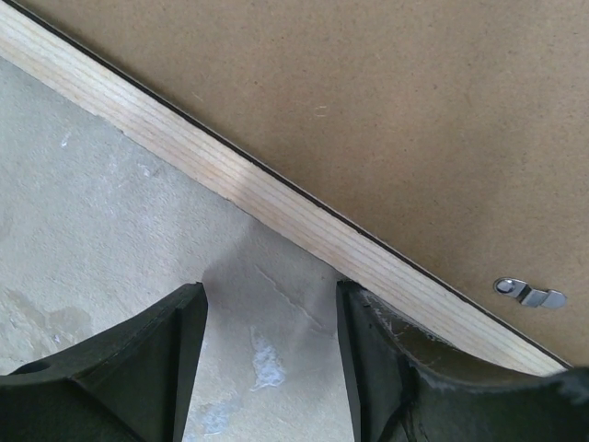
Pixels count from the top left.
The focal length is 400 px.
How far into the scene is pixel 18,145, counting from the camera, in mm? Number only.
142
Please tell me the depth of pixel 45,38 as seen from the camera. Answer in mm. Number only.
118
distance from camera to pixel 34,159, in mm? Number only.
144
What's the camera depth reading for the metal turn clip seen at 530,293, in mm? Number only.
139
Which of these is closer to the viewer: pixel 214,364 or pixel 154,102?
pixel 154,102
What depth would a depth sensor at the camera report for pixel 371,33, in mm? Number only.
119
